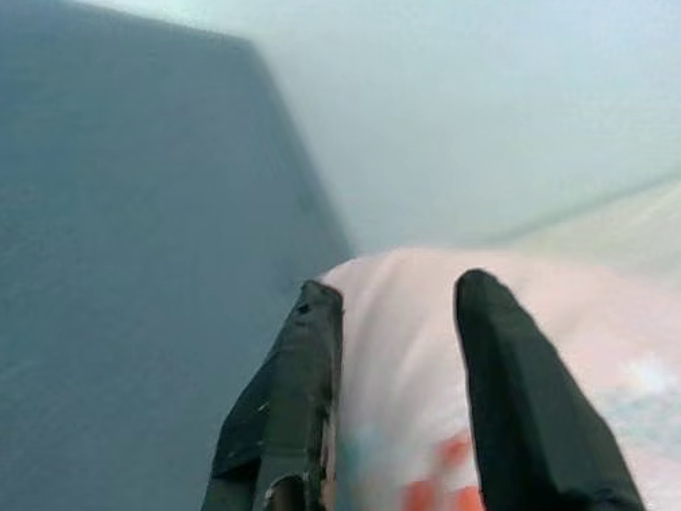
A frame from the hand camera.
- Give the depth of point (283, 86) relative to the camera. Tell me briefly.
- The distance from the camera to point (283, 86) is 80 cm.
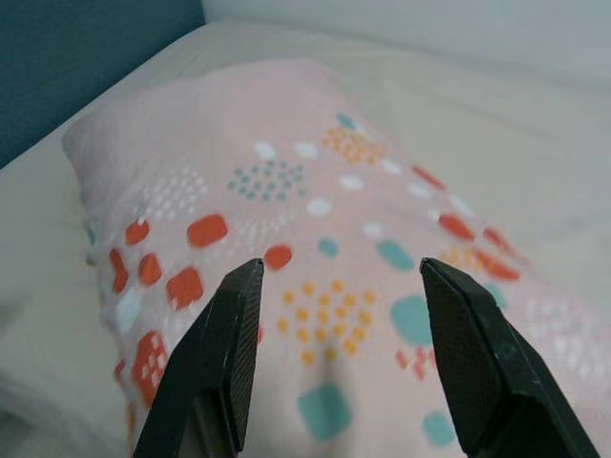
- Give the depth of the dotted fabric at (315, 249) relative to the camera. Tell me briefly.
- The distance from the camera to the dotted fabric at (315, 249) is 26 cm.
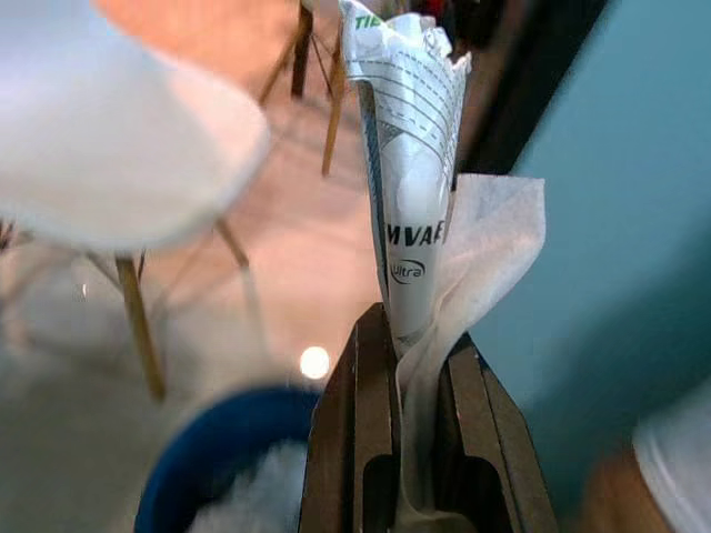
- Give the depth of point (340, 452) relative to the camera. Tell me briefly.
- The distance from the camera to point (340, 452) is 7 cm.
